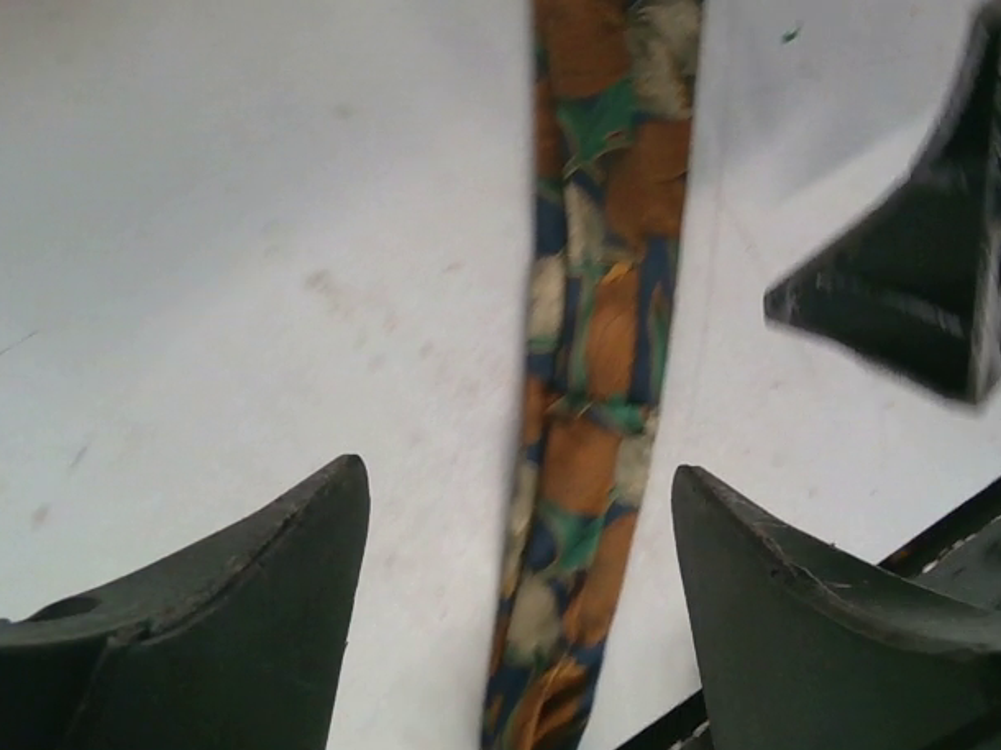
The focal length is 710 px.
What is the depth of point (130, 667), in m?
0.061
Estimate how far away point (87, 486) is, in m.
0.293
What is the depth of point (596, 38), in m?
0.299
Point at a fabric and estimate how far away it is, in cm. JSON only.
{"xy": [614, 45], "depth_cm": 29.9}
